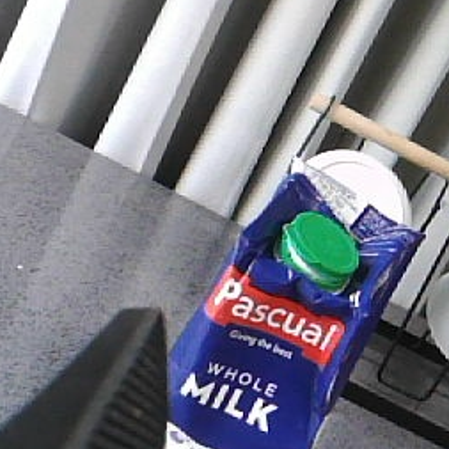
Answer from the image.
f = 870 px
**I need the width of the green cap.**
31 mm

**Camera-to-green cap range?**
327 mm

